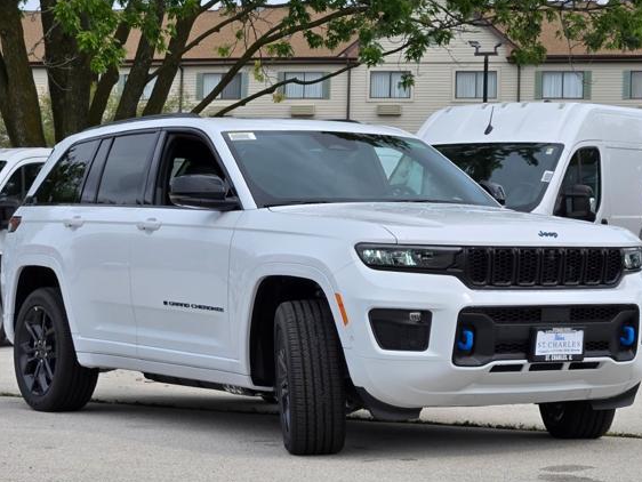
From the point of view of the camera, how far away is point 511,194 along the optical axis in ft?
55.8

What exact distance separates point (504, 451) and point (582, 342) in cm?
79

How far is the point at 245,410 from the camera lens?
36.7ft

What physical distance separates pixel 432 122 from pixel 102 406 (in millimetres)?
8057

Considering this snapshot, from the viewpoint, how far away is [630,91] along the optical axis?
204 ft

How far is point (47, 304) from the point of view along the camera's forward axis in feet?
35.8

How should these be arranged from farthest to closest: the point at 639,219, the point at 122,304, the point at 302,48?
the point at 302,48 → the point at 639,219 → the point at 122,304

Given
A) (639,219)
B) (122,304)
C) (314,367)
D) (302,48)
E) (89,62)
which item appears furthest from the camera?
(302,48)

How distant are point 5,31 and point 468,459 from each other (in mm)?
16930

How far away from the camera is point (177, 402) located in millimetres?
11850

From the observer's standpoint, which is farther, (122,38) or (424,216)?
(122,38)

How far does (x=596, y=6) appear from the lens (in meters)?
25.9

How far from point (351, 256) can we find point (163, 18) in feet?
62.3

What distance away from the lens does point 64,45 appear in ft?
82.2

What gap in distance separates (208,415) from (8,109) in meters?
14.7

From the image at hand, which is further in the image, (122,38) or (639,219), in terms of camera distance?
(122,38)

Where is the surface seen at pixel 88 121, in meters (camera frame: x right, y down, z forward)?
(-3.55, -1.82, 25.54)

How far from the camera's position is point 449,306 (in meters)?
8.04

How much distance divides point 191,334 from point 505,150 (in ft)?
28.4

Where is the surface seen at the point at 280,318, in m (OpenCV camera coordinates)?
(-0.21, 0.39, 8.48)

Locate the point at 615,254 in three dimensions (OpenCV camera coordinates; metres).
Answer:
(1.52, 0.07, 8.66)

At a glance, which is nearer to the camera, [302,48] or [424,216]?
[424,216]

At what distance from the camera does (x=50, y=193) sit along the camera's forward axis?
1142 centimetres
